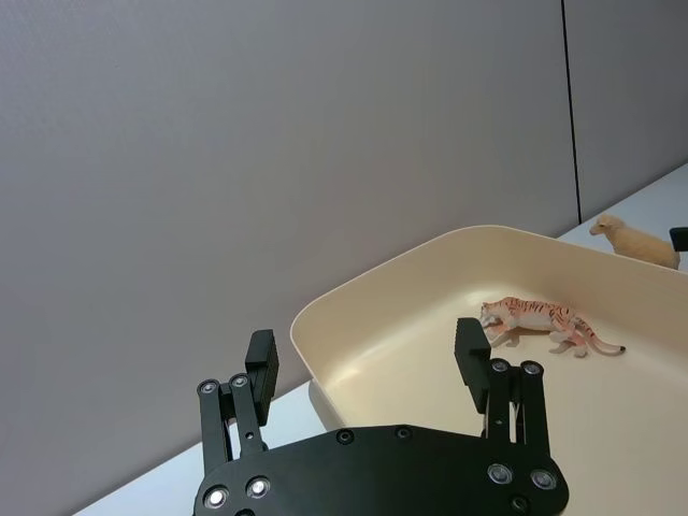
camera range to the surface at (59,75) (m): 0.27
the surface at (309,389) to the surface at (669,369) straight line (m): 0.30
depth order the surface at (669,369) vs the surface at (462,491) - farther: surface at (669,369)
